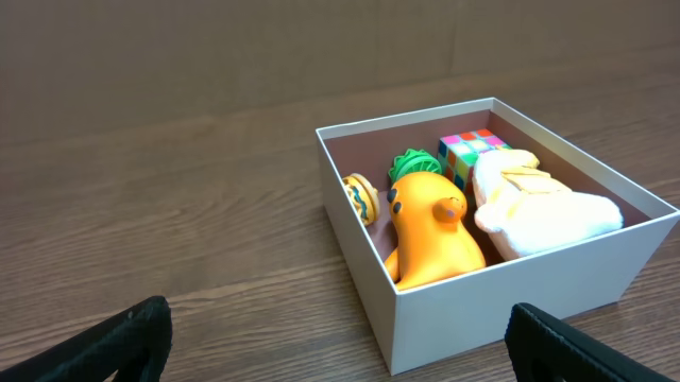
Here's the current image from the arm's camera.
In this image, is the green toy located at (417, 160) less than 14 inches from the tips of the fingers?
Yes.
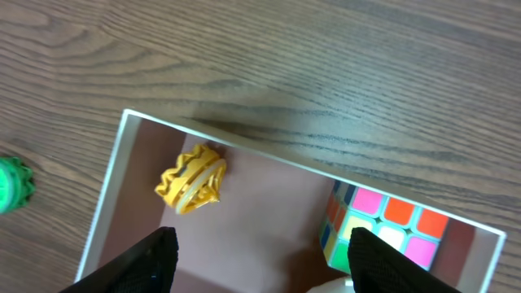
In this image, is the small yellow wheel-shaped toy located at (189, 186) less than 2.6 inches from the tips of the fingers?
No.
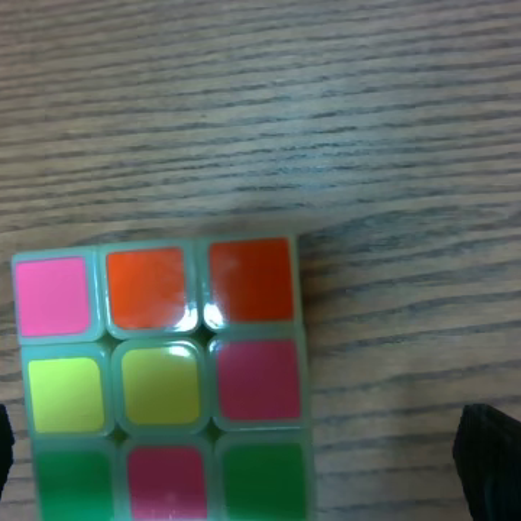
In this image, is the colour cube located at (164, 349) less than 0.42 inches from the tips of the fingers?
No.
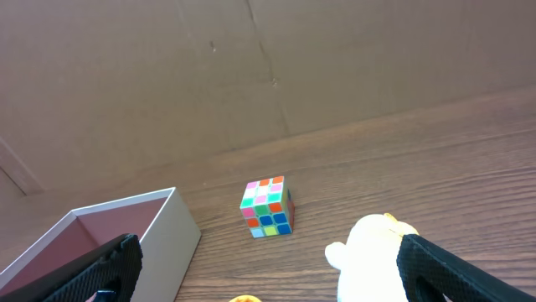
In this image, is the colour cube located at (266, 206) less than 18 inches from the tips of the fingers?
Yes.
